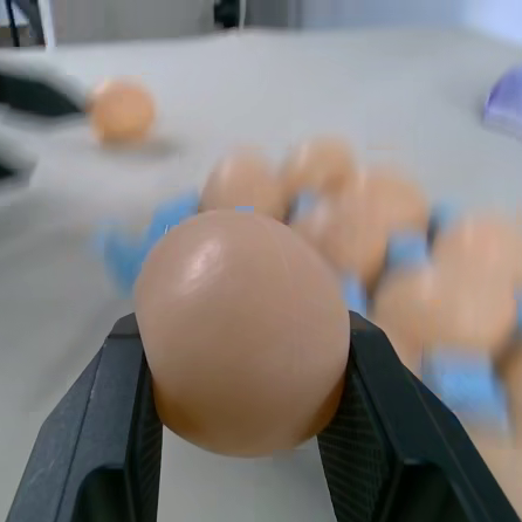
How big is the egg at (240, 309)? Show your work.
Real size ~ 3.9 cm
Endpoints: (219, 211), (272, 452)
Size in pixels = sqrt((272 - 219)**2 + (452 - 211)**2) = 247 px
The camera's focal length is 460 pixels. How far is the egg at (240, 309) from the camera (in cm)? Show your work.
Depth = focal length * real size / size in pixels = 460 * 3.9 / 247 = 7.3 cm
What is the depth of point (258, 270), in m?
0.069
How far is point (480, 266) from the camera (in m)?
0.162
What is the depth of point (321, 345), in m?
0.068
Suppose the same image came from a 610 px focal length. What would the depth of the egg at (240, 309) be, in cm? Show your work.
Depth = focal length * real size / size in pixels = 610 * 3.9 / 247 = 9.6 cm
